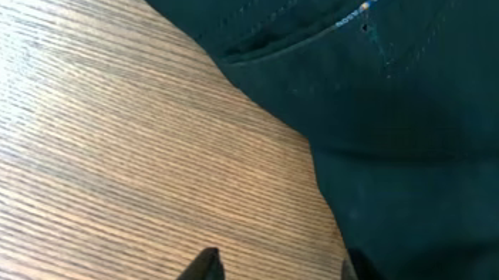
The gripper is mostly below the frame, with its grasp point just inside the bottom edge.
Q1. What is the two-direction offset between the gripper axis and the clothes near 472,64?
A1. 6.8 centimeters right, 1.3 centimeters up.

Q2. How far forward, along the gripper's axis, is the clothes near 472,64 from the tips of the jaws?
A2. 8.5 centimeters.

